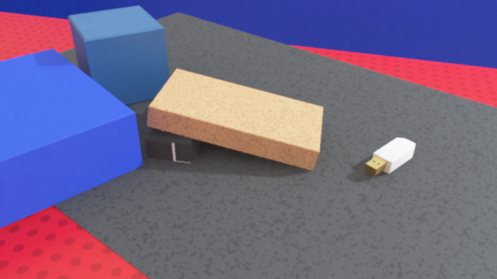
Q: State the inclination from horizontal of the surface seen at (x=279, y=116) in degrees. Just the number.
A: 10
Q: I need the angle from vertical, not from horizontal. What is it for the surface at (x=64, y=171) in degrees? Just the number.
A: 0
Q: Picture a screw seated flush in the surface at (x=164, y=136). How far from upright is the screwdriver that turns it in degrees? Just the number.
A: 0
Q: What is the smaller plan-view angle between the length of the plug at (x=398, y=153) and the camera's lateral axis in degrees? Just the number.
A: 42
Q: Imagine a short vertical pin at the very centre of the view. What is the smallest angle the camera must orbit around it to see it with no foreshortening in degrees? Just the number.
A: 34
